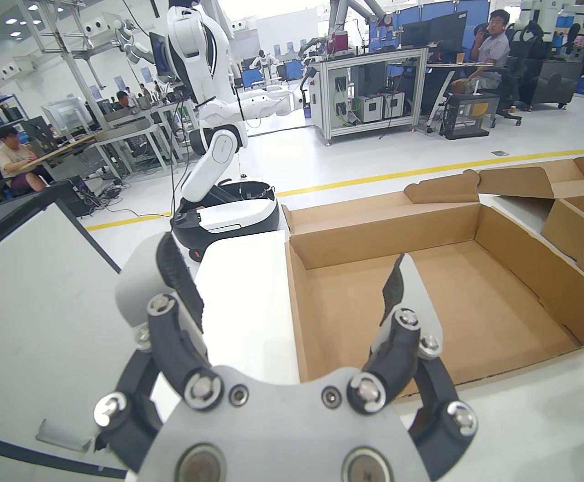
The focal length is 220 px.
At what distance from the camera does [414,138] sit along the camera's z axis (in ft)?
8.46

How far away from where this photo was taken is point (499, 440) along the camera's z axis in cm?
16.9

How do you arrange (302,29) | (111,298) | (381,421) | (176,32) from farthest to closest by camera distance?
(302,29) → (176,32) → (111,298) → (381,421)

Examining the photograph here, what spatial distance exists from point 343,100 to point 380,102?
469 mm

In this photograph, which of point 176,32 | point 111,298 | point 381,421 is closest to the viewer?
point 381,421

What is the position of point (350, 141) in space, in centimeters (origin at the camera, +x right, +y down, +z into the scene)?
(85.8, -132.4, 280.3)

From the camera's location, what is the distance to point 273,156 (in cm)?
288.0

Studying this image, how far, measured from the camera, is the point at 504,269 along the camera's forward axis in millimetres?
300

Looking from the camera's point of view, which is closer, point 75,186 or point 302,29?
point 75,186

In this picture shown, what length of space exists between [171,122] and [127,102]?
67.34 inches

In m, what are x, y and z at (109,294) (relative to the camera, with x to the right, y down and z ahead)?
(-0.382, 0.110, 0.459)

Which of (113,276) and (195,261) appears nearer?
(113,276)

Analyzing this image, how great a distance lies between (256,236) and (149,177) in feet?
11.28

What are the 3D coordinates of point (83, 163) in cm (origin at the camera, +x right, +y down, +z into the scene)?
(-297.5, -119.2, 305.4)

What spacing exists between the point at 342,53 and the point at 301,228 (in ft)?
10.22

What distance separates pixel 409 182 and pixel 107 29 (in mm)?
4582

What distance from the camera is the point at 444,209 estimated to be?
336mm

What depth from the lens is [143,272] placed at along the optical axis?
88 mm

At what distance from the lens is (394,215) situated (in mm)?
353

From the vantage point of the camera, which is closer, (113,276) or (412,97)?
(113,276)

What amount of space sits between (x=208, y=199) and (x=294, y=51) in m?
4.42

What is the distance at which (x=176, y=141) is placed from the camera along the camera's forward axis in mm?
3333

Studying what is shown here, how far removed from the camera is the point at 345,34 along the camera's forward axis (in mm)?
2423
